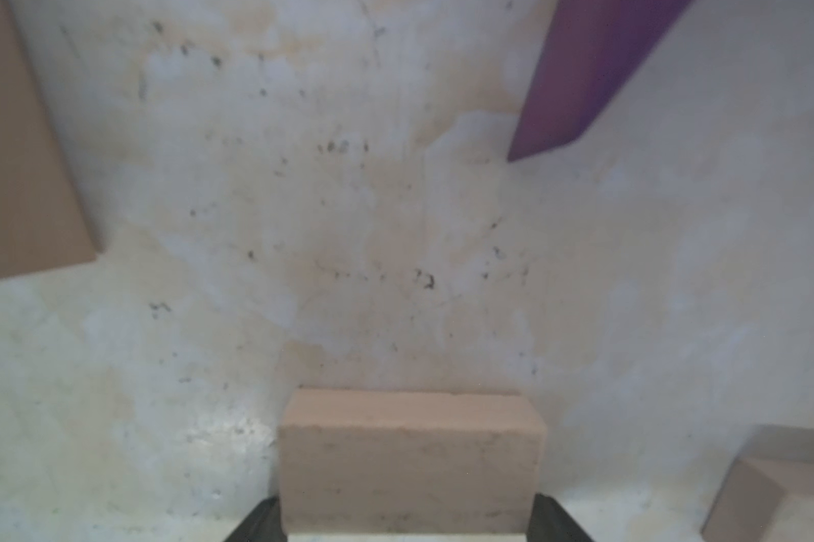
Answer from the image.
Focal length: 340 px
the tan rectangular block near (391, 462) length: 0.056 m
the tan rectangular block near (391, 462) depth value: 0.072 m
